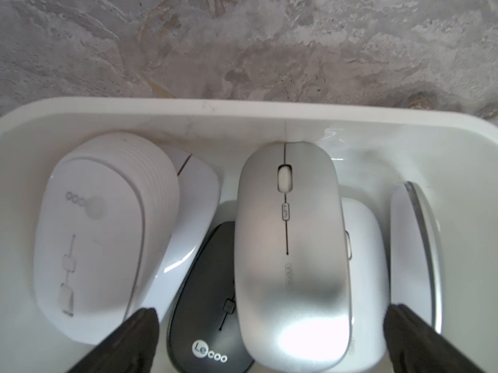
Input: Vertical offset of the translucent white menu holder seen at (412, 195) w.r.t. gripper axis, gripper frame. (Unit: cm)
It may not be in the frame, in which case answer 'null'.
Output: null
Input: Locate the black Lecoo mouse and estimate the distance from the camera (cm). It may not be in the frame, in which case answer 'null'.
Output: (208, 330), 13.5 cm
